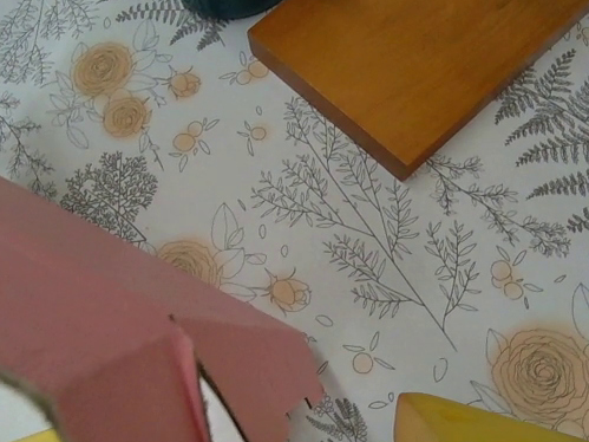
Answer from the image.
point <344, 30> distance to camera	25 centimeters
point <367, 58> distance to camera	24 centimeters
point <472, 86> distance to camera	23 centimeters
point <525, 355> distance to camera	20 centimeters
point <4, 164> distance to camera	27 centimeters
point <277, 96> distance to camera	26 centimeters
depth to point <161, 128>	26 centimeters
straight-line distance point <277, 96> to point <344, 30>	5 centimeters
